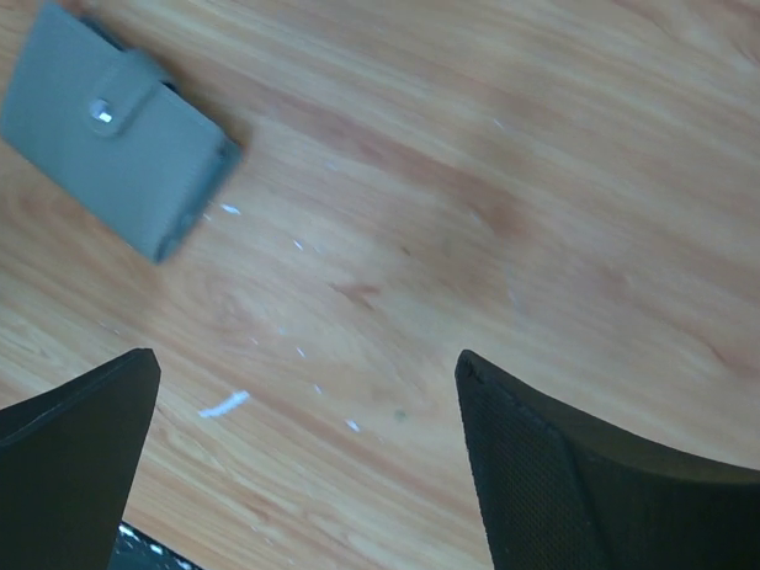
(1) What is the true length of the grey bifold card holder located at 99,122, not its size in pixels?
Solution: Roughly 4.3 inches at its longest.
